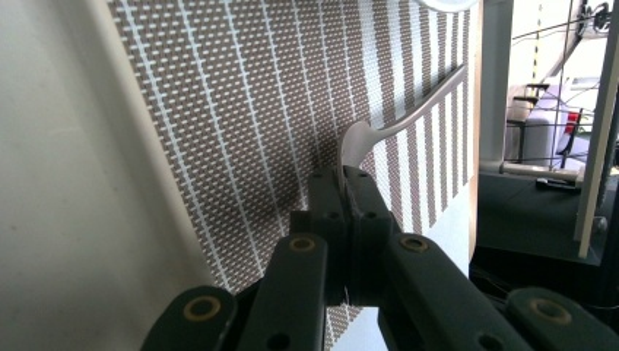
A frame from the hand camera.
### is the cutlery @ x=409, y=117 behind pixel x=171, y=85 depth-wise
yes

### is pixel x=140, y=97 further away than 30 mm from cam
yes

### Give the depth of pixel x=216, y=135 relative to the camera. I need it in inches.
About 3.5 in from the camera.

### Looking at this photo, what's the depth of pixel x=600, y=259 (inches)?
Roughly 78.6 in.

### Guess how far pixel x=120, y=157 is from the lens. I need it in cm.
6.7 cm.

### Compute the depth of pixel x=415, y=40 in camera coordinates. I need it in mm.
About 161 mm from the camera.

